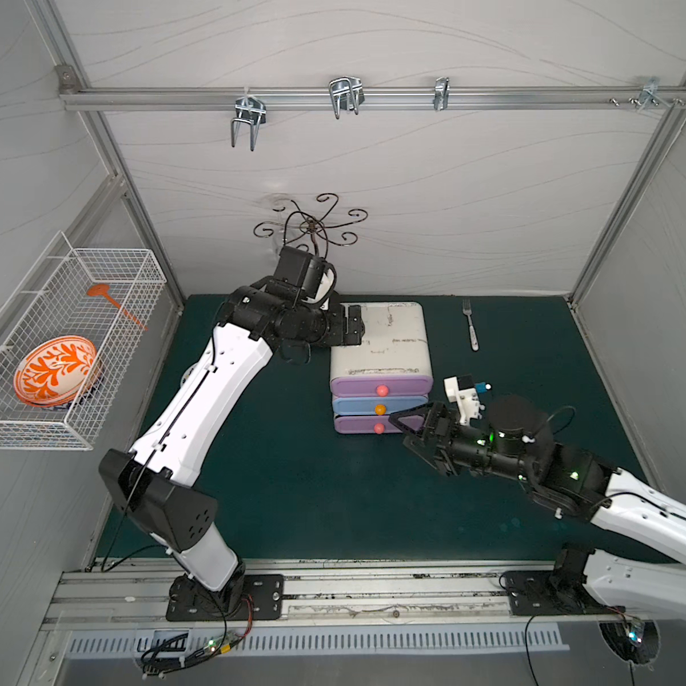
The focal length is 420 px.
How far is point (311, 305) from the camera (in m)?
0.629
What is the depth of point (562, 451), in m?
0.542
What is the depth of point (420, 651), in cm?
70.3
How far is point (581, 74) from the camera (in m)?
0.819
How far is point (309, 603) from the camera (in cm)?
74.2
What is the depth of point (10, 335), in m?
0.628
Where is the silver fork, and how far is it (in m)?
(465, 304), 1.218 m
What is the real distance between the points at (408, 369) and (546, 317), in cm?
61.1
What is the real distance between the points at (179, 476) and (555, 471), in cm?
44.0
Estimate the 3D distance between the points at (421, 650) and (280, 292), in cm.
64.2
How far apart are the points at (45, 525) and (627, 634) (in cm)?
100.3
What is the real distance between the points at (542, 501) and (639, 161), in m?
0.843
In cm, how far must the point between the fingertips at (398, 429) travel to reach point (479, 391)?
14.2
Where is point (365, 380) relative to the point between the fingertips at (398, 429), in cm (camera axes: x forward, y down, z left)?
12.2, -6.6, 5.3
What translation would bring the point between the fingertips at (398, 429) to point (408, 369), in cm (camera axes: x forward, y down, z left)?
12.2, -8.7, -2.9
